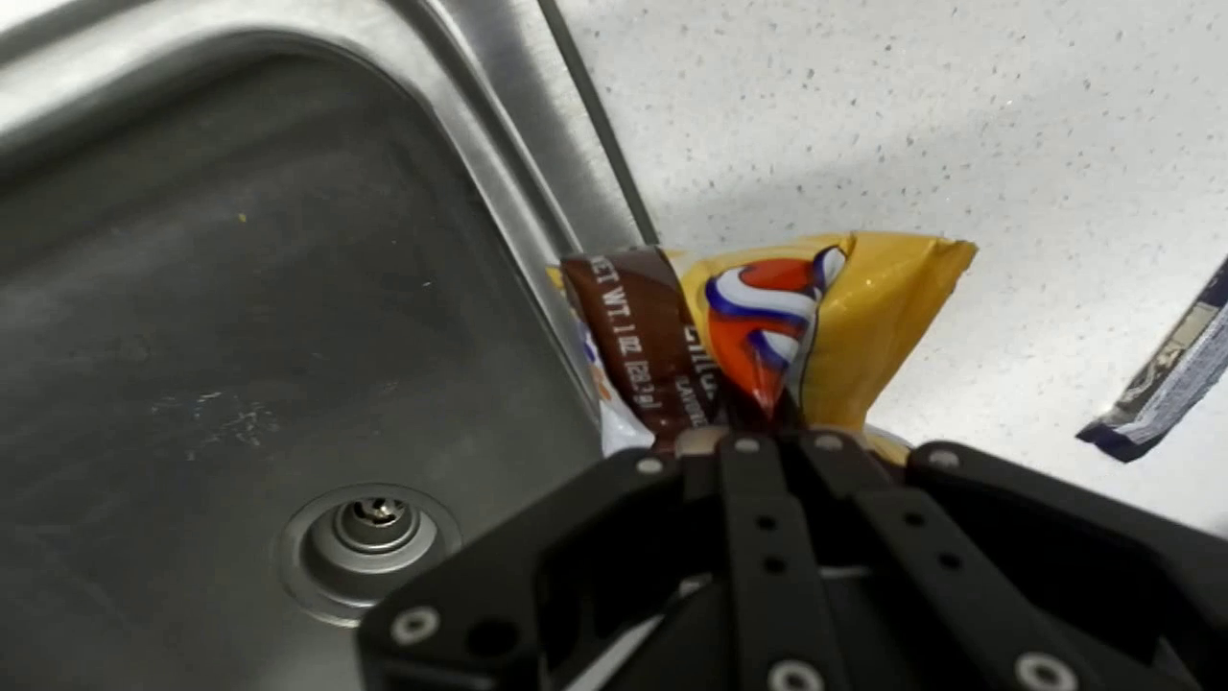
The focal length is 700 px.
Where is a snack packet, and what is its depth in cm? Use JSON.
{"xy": [794, 318], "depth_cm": 14.5}
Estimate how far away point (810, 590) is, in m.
0.082
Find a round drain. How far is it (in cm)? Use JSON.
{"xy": [372, 534], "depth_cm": 48.3}
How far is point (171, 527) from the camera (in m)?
0.406
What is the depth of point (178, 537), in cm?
41.1
